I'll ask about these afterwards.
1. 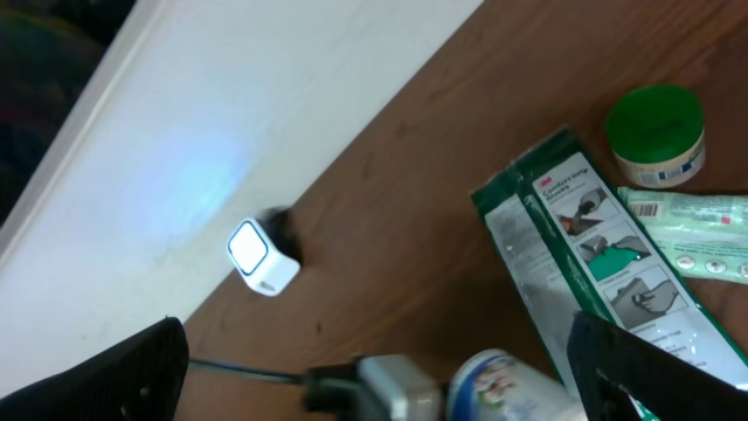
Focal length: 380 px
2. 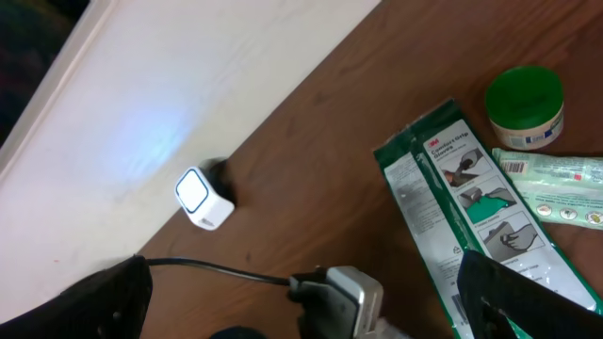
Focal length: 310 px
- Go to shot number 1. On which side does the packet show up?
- right
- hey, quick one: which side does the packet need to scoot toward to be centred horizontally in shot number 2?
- left
